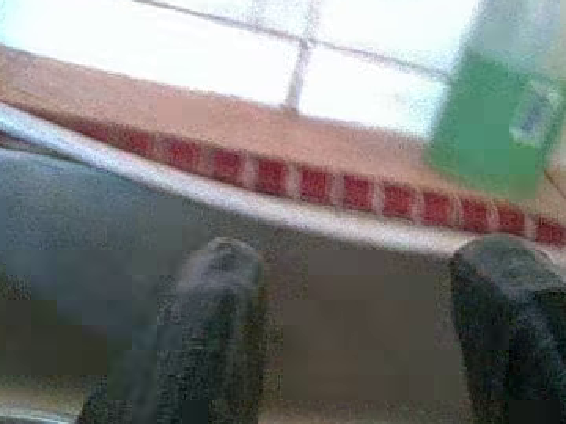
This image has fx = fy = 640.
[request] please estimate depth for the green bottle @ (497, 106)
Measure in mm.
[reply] roughly 293mm
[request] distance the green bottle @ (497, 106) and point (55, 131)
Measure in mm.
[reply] roughly 194mm
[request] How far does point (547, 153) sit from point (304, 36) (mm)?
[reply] roughly 131mm
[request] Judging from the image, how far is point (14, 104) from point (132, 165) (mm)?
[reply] roughly 56mm
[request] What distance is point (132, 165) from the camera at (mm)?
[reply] roughly 251mm
